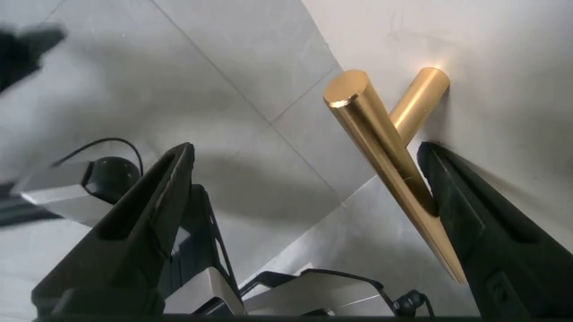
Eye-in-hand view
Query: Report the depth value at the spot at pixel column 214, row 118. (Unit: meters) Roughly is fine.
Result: 0.61 m
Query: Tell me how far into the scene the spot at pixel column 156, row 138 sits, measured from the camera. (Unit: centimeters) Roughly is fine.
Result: 60 cm
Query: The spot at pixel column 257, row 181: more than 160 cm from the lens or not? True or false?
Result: False
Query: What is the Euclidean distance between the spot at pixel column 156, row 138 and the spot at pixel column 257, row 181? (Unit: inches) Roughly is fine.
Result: 10 in
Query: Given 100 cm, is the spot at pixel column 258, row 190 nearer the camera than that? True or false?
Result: True
